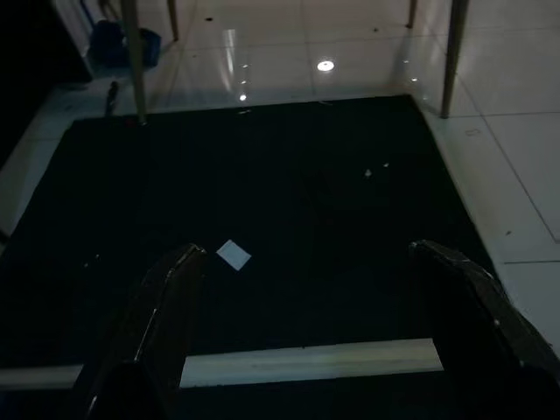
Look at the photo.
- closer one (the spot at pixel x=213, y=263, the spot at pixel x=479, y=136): the spot at pixel x=213, y=263
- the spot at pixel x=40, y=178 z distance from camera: 111.4 cm
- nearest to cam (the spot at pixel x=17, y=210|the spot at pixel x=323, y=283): the spot at pixel x=323, y=283
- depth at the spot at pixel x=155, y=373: 7.0 cm
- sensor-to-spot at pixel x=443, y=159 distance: 107.8 cm
